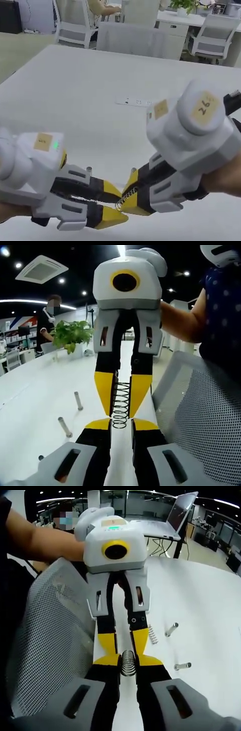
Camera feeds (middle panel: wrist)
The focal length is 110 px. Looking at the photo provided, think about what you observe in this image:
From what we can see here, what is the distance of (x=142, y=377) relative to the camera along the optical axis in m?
0.10

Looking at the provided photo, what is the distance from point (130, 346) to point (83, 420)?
3.646ft

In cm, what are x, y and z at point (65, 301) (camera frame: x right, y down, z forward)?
(-250.9, -289.0, 364.7)

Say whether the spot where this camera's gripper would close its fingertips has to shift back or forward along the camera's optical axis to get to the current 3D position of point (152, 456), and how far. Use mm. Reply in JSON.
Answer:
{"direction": "back", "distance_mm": 72}

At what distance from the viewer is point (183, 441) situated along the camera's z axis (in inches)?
5.67

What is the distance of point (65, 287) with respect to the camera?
2.70m

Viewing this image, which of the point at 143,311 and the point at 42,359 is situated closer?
the point at 143,311

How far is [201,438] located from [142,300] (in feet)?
0.75

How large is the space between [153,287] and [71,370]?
58.4 centimetres

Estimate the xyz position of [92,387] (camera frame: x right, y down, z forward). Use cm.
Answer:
(-11.0, 8.3, 39.2)

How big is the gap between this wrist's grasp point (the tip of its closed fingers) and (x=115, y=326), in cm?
11.0

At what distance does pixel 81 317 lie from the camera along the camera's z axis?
4.66 meters

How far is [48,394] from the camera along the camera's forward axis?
32.9cm

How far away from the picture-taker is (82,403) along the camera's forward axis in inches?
11.80

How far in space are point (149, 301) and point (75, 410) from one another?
0.31 meters

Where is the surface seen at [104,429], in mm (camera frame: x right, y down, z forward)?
(-14, 55, 79)

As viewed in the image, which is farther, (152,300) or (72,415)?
(72,415)

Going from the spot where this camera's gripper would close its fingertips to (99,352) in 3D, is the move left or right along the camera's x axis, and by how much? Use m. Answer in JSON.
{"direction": "left", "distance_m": 0.030}

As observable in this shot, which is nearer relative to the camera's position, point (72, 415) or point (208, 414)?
point (208, 414)

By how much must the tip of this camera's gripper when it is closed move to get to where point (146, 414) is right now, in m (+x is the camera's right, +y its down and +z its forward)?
(0.061, 0.068, 0.141)

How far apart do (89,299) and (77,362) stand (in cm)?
456.1

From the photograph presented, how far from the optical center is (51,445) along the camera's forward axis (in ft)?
0.46

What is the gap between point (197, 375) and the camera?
0.636ft

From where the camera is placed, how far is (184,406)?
0.650 ft

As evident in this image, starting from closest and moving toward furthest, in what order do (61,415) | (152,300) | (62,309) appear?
(152,300)
(61,415)
(62,309)

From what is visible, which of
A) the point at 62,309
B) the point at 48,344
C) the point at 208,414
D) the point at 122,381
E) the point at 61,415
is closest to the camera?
the point at 208,414

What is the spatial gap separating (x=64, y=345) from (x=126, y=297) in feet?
2.46
